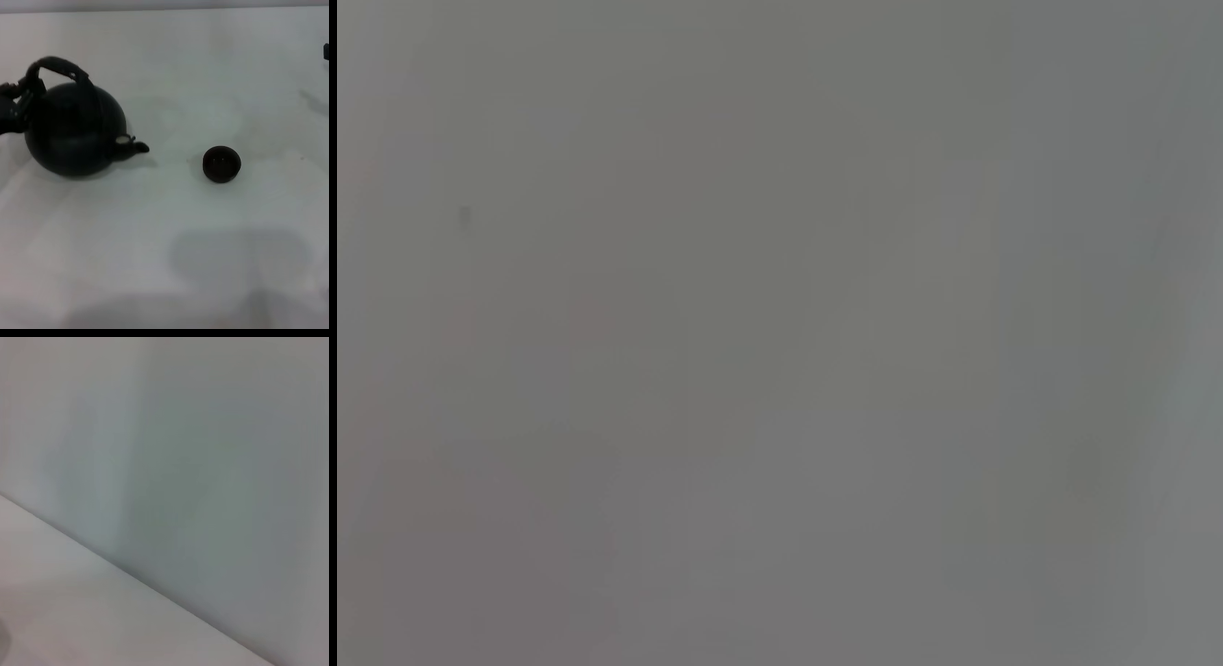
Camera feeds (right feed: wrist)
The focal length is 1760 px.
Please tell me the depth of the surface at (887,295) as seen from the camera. 48.1 centimetres
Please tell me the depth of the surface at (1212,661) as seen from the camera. 60.8 centimetres
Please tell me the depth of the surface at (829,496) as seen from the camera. 49.1 centimetres
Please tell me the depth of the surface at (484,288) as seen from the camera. 41.3 centimetres
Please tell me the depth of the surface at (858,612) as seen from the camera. 51.1 centimetres
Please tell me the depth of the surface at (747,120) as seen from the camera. 43.9 centimetres
